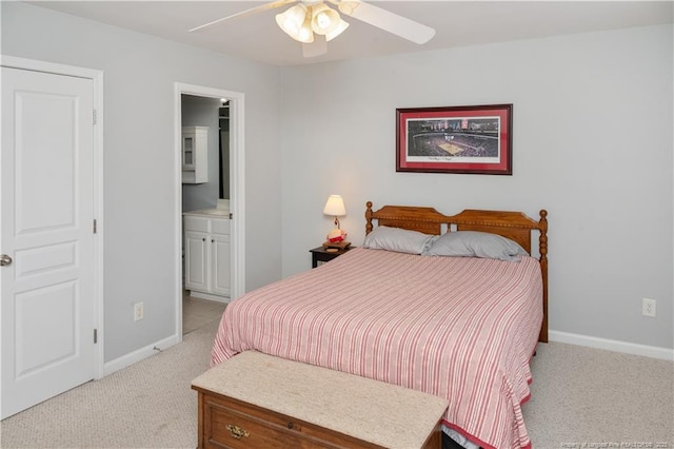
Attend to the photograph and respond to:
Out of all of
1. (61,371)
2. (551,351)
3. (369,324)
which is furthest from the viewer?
(551,351)

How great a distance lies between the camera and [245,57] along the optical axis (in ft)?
15.1

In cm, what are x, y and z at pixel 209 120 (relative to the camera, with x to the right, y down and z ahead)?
(-149, -121, 609)

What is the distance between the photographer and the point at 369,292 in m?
3.04

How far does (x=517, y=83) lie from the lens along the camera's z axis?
4.11m

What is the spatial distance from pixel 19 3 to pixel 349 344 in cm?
263

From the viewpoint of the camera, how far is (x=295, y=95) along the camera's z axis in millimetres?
5156

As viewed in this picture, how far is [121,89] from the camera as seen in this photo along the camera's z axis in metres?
3.54

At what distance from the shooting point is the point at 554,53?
12.9 feet

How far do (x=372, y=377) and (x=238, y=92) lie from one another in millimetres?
3076

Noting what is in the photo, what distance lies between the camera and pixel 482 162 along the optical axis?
14.0 feet

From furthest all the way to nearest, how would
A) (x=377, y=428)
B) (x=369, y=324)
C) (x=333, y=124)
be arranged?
(x=333, y=124) → (x=369, y=324) → (x=377, y=428)

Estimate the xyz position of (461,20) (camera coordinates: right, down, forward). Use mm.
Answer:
(818, -1336, 3430)

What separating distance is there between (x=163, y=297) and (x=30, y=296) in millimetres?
1073

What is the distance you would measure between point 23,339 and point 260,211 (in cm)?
241

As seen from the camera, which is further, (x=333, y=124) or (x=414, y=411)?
(x=333, y=124)

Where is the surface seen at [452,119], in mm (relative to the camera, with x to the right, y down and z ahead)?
(961, -873, 4359)

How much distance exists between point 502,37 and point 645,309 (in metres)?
2.25

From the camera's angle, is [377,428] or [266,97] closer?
[377,428]

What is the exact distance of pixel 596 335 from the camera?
3.99 meters

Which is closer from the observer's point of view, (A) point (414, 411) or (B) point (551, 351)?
(A) point (414, 411)

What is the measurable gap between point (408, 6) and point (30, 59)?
2.18 metres

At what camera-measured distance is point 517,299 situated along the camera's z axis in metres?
2.92
